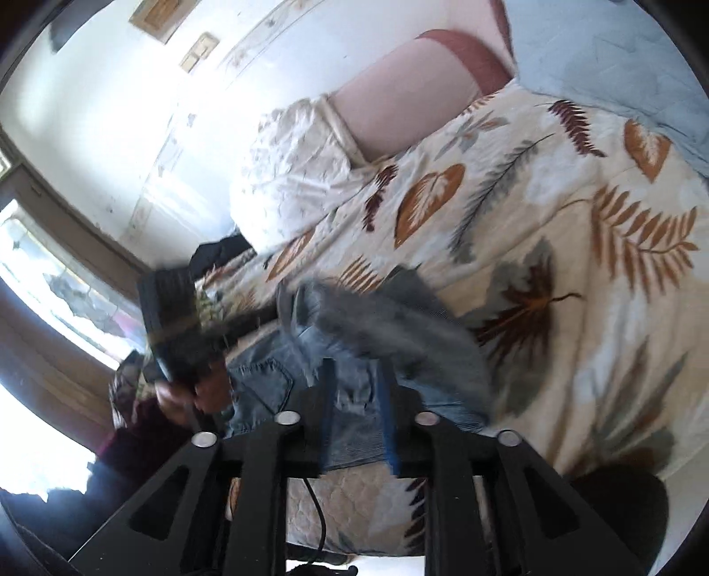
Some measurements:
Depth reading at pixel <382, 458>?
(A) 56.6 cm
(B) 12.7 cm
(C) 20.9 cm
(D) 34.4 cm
(C)

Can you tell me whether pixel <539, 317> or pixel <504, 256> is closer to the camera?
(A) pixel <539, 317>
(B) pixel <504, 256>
(A)

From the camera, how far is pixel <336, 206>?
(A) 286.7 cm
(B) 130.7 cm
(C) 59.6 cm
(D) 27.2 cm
(C)

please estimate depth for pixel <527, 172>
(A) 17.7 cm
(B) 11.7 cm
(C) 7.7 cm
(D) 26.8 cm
(D)

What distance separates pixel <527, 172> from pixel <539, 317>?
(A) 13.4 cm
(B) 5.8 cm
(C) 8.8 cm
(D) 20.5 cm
(D)

